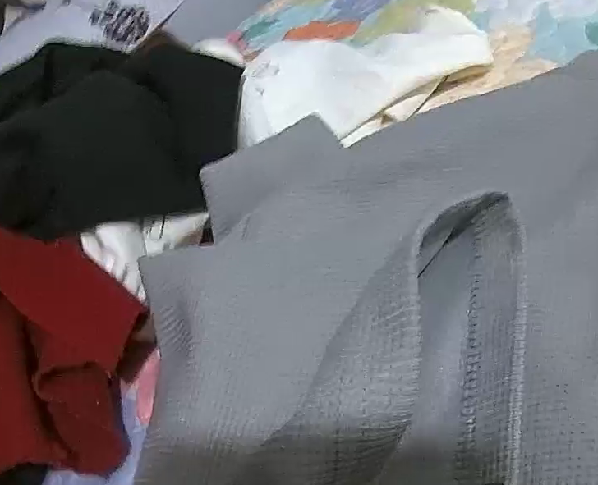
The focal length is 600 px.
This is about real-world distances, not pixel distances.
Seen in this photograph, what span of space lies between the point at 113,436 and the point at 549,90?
0.780 ft

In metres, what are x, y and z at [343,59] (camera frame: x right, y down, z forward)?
(0.024, -0.108, 0.349)

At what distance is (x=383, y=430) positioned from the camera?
12.6 centimetres

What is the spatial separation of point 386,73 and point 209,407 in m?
0.22

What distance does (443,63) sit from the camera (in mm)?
323

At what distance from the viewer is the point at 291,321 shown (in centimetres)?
20.5

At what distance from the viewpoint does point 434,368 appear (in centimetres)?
14.4

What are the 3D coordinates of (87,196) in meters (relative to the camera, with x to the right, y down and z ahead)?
(-0.106, -0.026, 0.297)

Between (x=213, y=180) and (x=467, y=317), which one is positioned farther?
(x=213, y=180)

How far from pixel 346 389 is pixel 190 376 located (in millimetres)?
85

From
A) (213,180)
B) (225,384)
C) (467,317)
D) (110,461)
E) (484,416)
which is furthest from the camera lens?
(213,180)

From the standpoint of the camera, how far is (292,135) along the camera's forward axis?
0.30 meters

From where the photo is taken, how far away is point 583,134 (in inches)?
8.36

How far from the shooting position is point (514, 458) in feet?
0.41

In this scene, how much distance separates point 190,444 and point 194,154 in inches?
6.77

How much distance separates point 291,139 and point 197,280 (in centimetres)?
9.7

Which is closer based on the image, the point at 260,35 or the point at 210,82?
the point at 210,82

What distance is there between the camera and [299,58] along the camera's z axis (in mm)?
362

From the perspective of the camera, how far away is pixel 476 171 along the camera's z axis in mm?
231

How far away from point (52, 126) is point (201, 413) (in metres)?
0.20

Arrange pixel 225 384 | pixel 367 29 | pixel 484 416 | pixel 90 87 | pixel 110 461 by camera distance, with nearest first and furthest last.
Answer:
1. pixel 484 416
2. pixel 225 384
3. pixel 110 461
4. pixel 90 87
5. pixel 367 29

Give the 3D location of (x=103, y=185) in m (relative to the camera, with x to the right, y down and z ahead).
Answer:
(-0.098, -0.031, 0.297)

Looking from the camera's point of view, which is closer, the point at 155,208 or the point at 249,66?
the point at 155,208
